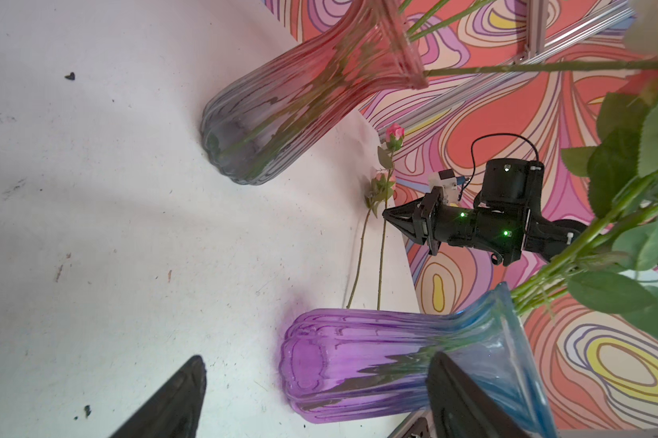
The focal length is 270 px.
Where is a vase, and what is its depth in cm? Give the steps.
Position in the image: (268, 116)
Endpoints: (204, 148), (404, 29)
Size in pixels = √((404 − 204)² + (148 − 29)²) = 233 px
Physical size ≈ 20.9 cm
Depth = focal length × physical size ÷ size in pixels = 270 × 20.9 ÷ 233 = 24.2 cm
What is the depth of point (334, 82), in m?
0.228
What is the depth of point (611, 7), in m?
0.632
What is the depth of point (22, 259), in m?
0.157
